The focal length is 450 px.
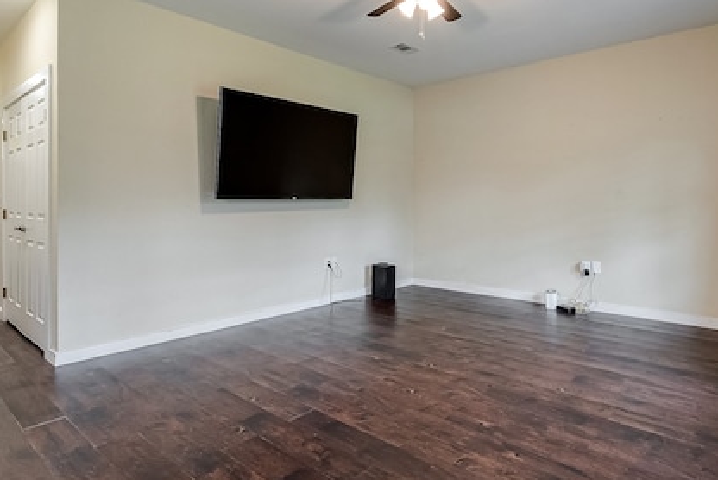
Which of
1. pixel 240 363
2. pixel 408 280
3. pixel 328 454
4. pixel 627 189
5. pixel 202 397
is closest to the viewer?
pixel 328 454

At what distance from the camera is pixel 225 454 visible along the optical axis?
2.20m

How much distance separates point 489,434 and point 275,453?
1036 mm

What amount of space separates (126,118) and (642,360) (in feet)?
13.9

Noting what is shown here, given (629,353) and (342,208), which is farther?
(342,208)

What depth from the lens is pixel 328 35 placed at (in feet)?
13.5

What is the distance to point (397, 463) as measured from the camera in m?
2.09

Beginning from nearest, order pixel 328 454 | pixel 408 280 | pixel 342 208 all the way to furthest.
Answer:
pixel 328 454, pixel 342 208, pixel 408 280

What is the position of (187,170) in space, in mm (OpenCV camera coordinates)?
(-1441, -611, 3904)

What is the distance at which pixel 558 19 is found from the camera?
367 cm

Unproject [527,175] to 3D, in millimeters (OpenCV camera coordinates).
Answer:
(1958, -763, 5108)

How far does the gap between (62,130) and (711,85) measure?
17.4ft

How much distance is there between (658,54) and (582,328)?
2.72 metres

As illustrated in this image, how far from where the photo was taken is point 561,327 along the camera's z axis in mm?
4140

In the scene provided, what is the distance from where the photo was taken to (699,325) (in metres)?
4.04

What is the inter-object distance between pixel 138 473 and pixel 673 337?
3.95 meters

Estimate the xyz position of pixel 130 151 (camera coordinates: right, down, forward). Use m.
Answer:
(-1.75, -0.70, 3.57)

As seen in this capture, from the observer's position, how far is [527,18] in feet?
11.9

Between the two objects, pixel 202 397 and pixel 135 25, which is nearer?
pixel 202 397

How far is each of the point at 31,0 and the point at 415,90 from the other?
13.9 ft

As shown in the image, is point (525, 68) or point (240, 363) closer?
point (240, 363)

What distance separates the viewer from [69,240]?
333 centimetres

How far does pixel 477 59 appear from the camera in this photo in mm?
4838
